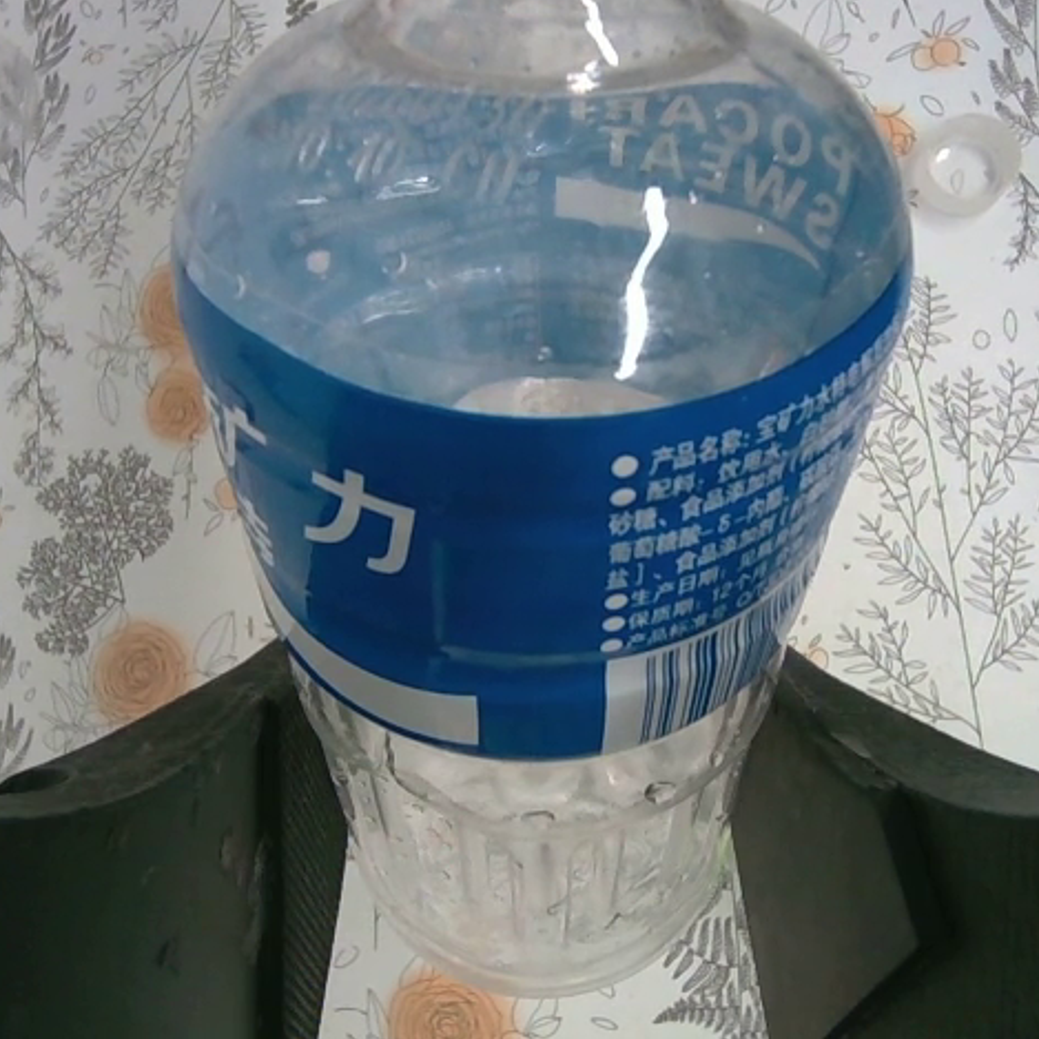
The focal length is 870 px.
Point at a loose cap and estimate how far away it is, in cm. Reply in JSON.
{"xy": [962, 162], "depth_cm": 31.3}
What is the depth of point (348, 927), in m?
0.312
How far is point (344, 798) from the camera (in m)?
0.115
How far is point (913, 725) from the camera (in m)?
0.089
